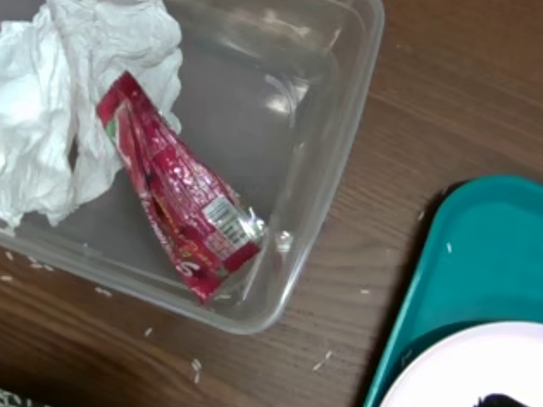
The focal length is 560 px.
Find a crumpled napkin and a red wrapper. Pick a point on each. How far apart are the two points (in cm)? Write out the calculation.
Crumpled napkin: at (40, 104), depth: about 34.9 cm
Red wrapper: at (176, 190), depth: about 33.5 cm
Gap across the image: about 10.2 cm
Depth gap = 34.9 - 33.5 = 1.4 cm
Distance = sqrt(gap across the image^2 + depth gap^2) = sqrt(10.2^2 + 1.4^2) = 10.3 cm
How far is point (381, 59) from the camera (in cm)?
38.8
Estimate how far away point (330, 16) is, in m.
0.308
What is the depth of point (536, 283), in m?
0.358
